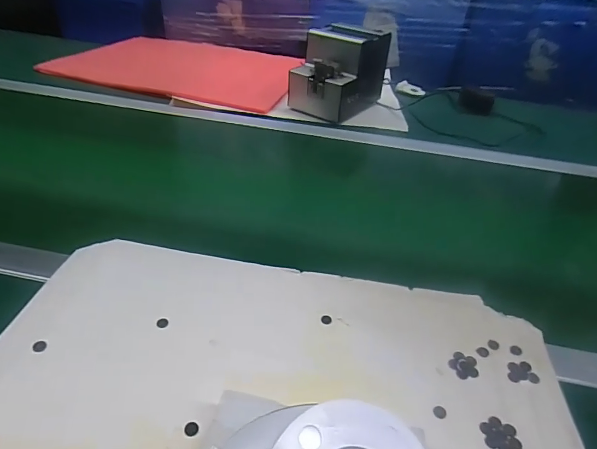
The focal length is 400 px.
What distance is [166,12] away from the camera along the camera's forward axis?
43.88 inches

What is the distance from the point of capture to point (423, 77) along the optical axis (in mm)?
1139

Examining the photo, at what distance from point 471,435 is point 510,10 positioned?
1038mm

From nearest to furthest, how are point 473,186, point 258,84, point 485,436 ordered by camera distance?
point 485,436
point 258,84
point 473,186

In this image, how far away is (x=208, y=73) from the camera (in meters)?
1.039

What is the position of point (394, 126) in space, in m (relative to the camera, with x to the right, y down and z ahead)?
(0.193, -0.197, 0.811)

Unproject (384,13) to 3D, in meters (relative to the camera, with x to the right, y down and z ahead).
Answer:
(0.225, -0.550, 1.058)

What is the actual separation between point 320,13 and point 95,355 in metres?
1.019

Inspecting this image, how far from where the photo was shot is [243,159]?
4.251 ft

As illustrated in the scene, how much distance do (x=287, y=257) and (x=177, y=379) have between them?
3.257 ft

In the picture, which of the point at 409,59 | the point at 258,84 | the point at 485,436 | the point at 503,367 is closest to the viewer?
the point at 485,436

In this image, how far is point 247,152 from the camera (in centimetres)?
129.2

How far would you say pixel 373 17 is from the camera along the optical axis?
106.9cm

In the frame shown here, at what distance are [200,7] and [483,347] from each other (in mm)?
1095

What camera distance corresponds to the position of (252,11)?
3.588ft

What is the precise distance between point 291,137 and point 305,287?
35.06 inches

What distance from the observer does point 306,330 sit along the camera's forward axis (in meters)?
0.394

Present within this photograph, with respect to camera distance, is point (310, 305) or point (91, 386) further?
point (310, 305)

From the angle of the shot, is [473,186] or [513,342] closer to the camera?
[513,342]

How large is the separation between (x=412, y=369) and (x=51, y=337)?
324mm

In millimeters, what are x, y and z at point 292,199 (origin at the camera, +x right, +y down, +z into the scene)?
(-19, -82, 1310)

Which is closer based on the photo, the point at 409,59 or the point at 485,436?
the point at 485,436

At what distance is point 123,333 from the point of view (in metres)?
0.386
